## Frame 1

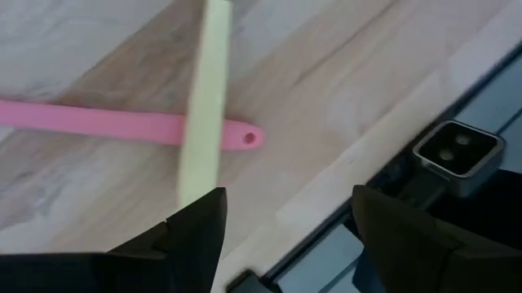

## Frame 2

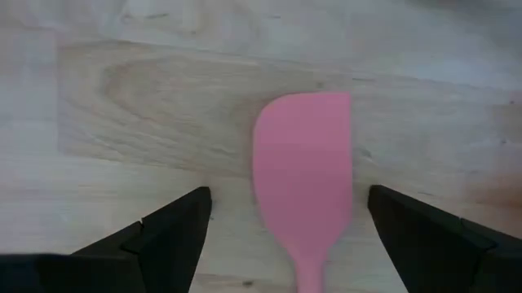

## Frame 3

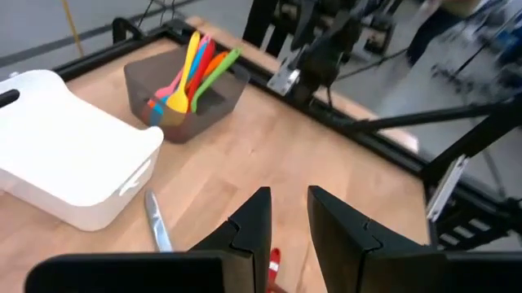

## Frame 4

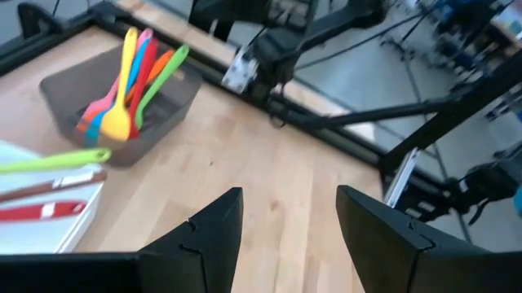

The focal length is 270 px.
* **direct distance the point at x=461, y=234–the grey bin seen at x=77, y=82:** 249 cm
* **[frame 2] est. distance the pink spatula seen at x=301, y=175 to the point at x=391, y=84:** 4 cm
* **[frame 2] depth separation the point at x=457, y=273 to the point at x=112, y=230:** 3 cm
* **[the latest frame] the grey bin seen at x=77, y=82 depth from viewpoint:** 37 cm
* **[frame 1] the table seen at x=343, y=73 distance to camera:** 16 cm
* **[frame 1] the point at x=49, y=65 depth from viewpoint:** 11 cm
